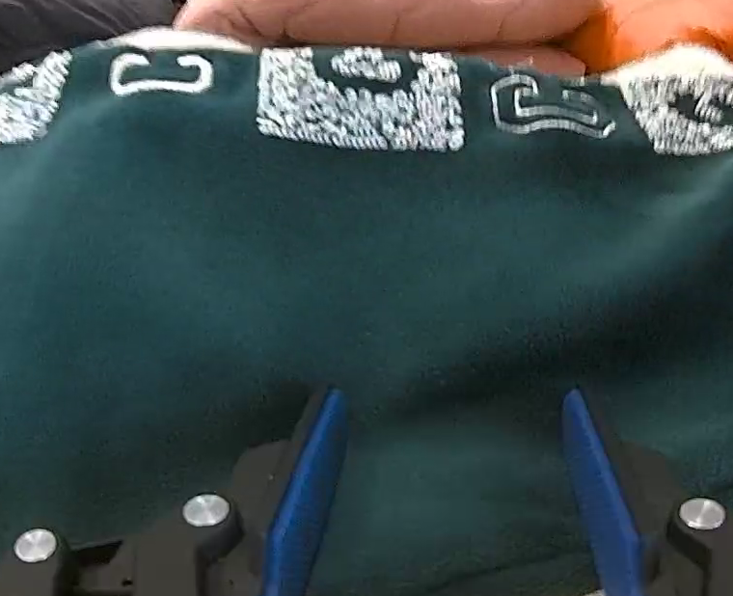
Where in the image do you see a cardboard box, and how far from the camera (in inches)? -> There isn't a cardboard box in this view.
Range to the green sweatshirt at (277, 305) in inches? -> It's about 4.6 in away.
